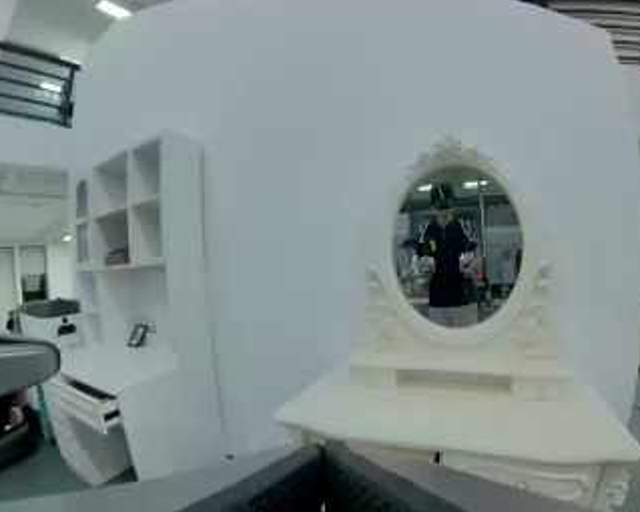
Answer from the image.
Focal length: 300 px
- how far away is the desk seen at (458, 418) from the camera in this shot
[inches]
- Looks like 28.6 inches.
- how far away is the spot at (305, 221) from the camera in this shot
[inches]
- Looks like 50.5 inches.
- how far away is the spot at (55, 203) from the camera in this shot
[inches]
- Looks like 120.0 inches.
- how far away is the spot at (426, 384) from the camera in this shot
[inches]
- Looks like 38.2 inches.
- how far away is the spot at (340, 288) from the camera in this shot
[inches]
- Looks like 47.7 inches.
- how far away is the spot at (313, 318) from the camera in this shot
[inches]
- Looks like 50.0 inches.
